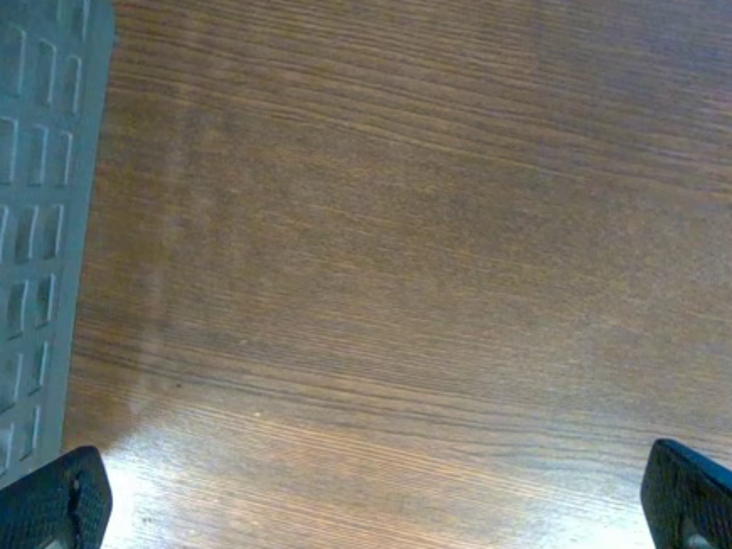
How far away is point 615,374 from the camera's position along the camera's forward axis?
12.25 inches

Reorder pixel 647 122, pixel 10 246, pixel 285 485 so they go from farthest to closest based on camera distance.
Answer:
pixel 285 485 > pixel 647 122 > pixel 10 246

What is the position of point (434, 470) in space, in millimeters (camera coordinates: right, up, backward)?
(42, -119, -327)

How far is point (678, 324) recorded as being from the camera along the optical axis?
30.5cm

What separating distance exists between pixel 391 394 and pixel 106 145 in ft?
0.740

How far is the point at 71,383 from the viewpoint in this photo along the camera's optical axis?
1.132 ft

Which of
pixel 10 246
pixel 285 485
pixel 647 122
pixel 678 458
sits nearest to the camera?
pixel 678 458

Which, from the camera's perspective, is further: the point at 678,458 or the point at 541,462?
the point at 541,462

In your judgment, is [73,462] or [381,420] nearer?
[73,462]

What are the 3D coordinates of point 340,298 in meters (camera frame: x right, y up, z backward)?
(-0.015, -0.015, -0.324)

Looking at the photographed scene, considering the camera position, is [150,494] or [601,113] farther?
[150,494]

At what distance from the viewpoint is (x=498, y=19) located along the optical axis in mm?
300

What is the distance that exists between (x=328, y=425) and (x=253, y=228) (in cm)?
12.7

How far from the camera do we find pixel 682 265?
0.302m

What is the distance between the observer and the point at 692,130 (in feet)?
0.966

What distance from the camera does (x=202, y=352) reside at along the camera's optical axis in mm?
335

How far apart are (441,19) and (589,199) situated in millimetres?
130

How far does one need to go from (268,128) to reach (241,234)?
64 mm

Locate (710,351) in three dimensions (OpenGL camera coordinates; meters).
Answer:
(0.197, -0.044, -0.304)

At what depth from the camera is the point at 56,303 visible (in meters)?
0.313

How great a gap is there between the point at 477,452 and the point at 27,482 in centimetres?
28.2

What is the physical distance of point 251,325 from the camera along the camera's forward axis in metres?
0.331

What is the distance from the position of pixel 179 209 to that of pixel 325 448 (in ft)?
0.554
